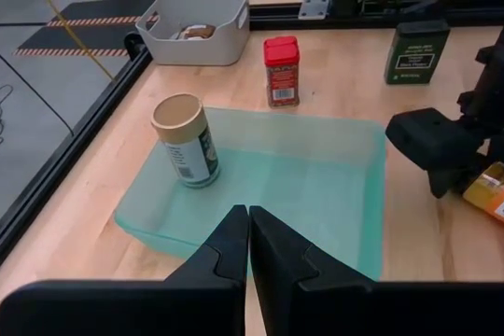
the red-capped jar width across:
4.2 cm
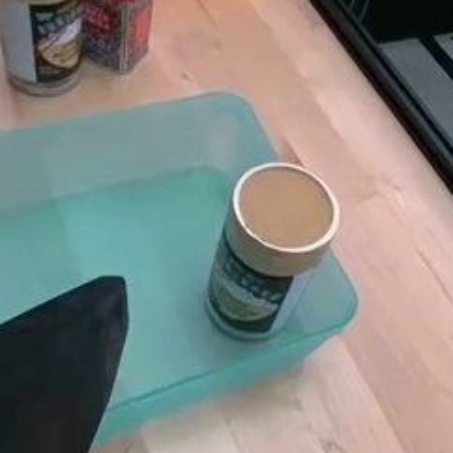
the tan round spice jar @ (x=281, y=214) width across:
5.3 cm
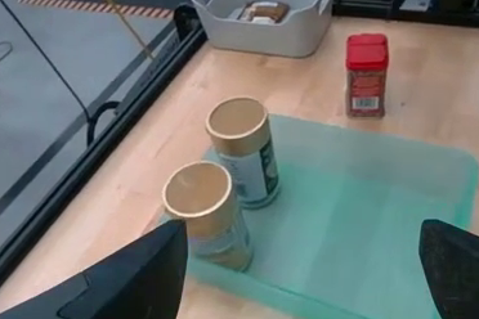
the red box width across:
4.2 cm
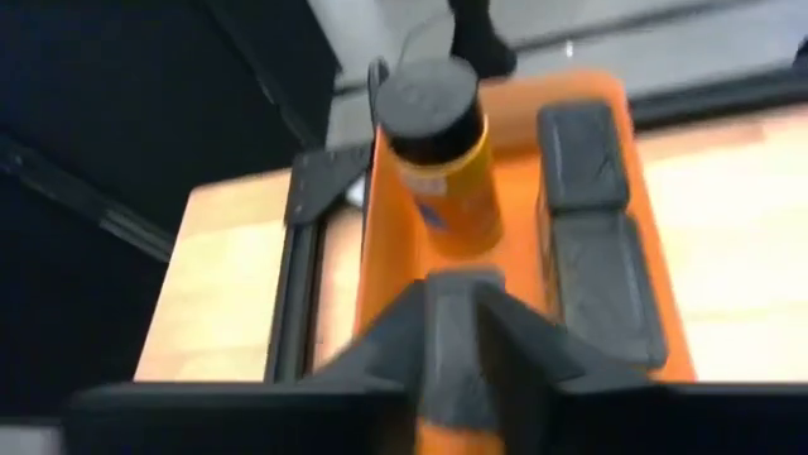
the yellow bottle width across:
4.1 cm
